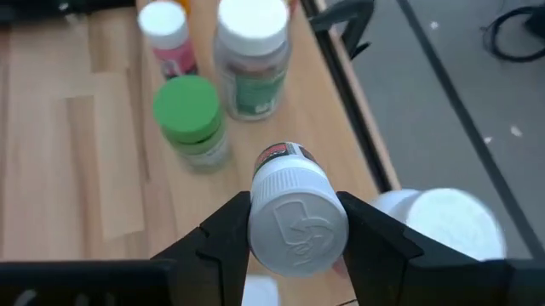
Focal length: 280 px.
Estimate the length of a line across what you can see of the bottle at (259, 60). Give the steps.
Physical span ≈ 5.7 cm
Edges: (215, 60), (288, 60)
Apparent span = 288 - 215 = 73 px
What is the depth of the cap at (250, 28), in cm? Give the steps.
Physical span ≈ 4.7 cm
Edges: (218, 28), (286, 28)
Apparent span = 286 - 218 = 68 px
Distance from the camera = focal length * physical span / apparent span = 280 * 4.7 / 68 = 19.4 cm
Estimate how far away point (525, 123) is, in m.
1.39
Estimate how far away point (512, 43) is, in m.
1.55
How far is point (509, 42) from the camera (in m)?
1.55
